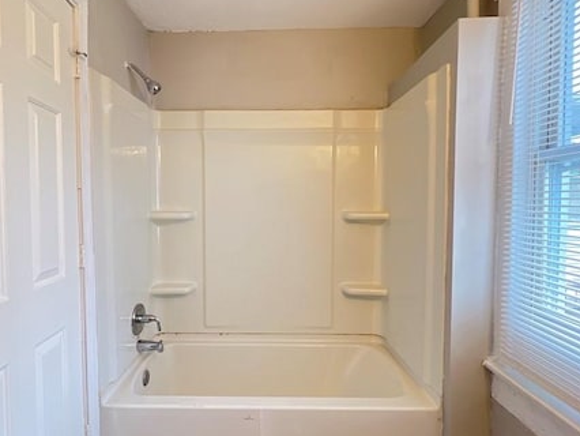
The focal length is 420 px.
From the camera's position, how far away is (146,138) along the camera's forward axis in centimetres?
226

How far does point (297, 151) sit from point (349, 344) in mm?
1167

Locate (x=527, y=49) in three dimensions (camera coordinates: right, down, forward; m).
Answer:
(0.81, -0.57, 1.49)

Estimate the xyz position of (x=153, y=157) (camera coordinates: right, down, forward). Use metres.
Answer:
(-0.81, -0.35, 2.40)

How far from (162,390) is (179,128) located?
4.89 ft

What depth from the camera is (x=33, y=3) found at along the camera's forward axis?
3.90 feet

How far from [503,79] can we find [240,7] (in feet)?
4.32

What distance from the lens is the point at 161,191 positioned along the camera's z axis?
8.10 ft

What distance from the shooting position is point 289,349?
2451 mm

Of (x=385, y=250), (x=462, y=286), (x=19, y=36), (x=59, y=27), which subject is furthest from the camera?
(x=385, y=250)

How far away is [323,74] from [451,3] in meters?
0.74

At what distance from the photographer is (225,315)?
249 centimetres

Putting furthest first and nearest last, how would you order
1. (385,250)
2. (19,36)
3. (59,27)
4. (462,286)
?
1. (385,250)
2. (462,286)
3. (59,27)
4. (19,36)

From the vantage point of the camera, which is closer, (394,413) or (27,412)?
(27,412)

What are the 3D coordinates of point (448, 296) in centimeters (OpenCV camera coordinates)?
(62, 31, 169)

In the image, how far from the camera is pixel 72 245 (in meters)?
1.44

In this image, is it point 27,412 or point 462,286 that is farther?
point 462,286

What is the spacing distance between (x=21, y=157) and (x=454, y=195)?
4.87 feet

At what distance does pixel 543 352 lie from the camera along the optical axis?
1380mm

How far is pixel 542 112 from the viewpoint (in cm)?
144

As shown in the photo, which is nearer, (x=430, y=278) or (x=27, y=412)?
(x=27, y=412)

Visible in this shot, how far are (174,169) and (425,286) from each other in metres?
1.53

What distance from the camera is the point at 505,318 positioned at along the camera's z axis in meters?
1.58
